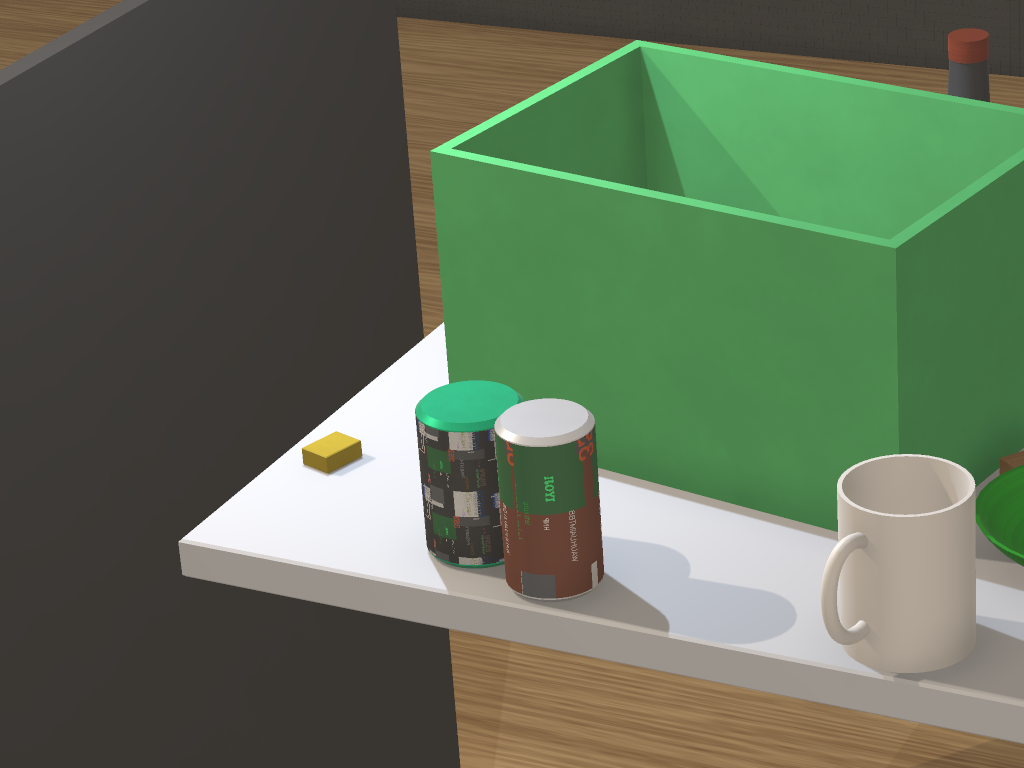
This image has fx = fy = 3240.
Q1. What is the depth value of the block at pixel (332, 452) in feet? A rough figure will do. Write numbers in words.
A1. eight feet

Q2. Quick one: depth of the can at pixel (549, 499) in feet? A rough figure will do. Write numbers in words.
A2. seven feet

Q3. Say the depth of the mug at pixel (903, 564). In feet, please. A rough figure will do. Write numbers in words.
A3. seven feet

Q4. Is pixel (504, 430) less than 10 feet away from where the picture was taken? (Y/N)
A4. Y

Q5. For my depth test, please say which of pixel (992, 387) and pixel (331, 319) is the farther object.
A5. pixel (331, 319)

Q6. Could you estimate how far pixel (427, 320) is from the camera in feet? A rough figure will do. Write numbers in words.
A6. sixteen feet

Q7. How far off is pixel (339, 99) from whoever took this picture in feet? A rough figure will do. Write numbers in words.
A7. nine feet

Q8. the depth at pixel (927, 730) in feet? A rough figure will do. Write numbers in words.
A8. twelve feet

